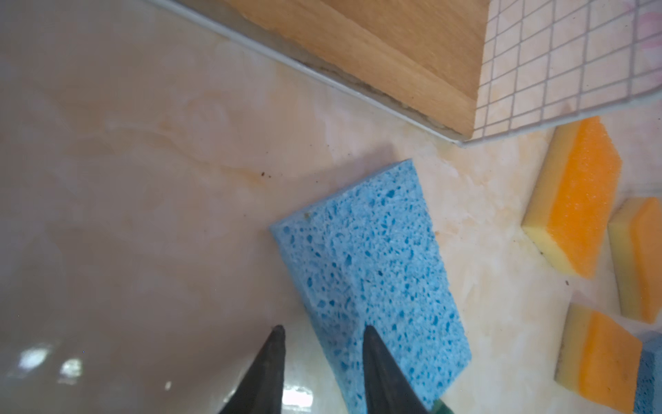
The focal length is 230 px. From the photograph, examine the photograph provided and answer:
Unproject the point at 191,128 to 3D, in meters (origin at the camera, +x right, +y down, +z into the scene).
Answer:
(-0.050, -0.028, 0.089)

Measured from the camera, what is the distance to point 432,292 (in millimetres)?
126

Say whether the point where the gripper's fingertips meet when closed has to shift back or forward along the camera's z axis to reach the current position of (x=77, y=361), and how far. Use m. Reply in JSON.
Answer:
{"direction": "back", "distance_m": 0.018}

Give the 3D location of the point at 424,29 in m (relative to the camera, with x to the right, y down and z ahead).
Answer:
(0.054, -0.086, 0.120)

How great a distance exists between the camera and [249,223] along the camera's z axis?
0.099 meters

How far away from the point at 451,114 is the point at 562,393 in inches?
10.50

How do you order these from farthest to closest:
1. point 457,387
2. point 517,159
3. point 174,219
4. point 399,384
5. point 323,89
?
point 517,159, point 457,387, point 323,89, point 174,219, point 399,384

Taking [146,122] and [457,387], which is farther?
[457,387]

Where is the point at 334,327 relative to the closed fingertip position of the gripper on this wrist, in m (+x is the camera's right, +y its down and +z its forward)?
(0.006, -0.002, 0.006)

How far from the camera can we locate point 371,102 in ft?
0.404

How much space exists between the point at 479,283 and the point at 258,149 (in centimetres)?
16.7

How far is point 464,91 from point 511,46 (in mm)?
91

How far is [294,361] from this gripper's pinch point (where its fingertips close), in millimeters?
24

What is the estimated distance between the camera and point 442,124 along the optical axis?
12.9cm

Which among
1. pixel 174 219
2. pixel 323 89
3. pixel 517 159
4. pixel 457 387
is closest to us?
pixel 174 219

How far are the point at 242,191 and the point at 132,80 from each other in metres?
0.051

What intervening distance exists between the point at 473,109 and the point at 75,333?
8.04 inches

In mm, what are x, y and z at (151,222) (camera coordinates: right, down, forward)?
(-62, 5, 84)

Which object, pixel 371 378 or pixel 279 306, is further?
pixel 279 306

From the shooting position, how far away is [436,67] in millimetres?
124

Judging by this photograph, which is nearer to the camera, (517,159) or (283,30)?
(283,30)

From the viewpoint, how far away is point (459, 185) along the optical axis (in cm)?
15.3

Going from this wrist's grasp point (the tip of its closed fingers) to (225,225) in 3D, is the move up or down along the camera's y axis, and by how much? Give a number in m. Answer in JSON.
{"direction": "up", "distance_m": 0.044}

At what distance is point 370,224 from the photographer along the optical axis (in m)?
0.109

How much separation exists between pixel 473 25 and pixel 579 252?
0.594 feet

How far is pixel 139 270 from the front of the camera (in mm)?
83

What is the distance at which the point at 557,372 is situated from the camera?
204 mm
